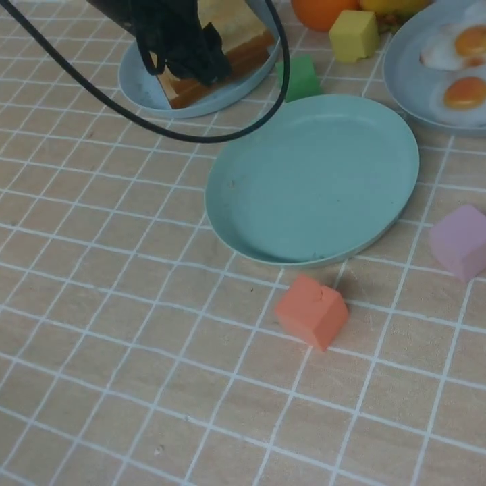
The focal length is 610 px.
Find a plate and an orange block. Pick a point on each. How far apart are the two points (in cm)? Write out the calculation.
Plate: at (312, 184), depth ≈ 53.3 cm
Orange block: at (312, 312), depth ≈ 42.4 cm
Gap across the image ≈ 10.2 cm
Depth gap = 53.3 - 42.4 = 10.9 cm
Straight-line distance = √(gap across the image² + depth gap²) = √(10.2² + 10.9²) = 14.9 cm
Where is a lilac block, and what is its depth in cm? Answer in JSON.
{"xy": [464, 238], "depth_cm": 42.2}
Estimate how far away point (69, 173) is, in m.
0.641
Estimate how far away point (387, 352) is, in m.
0.428
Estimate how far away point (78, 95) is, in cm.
71.8
